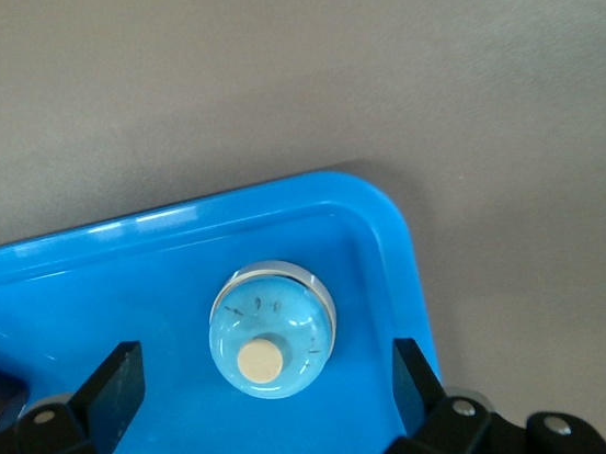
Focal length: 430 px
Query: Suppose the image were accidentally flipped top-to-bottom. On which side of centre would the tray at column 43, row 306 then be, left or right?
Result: Left
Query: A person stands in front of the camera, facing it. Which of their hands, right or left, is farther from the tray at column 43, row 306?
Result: Left
